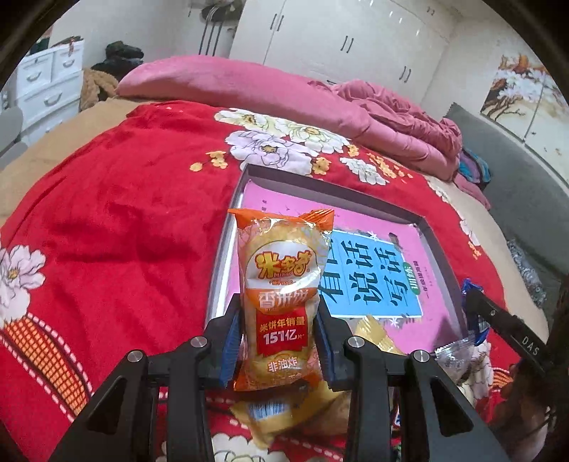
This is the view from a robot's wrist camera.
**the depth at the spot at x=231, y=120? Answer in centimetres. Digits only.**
40.1

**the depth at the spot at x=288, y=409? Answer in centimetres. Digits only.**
10.2

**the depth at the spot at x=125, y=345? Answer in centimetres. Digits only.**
11.2

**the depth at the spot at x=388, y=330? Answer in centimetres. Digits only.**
19.2

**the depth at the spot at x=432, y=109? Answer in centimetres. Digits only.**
177.5

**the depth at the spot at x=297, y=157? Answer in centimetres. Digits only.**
34.3

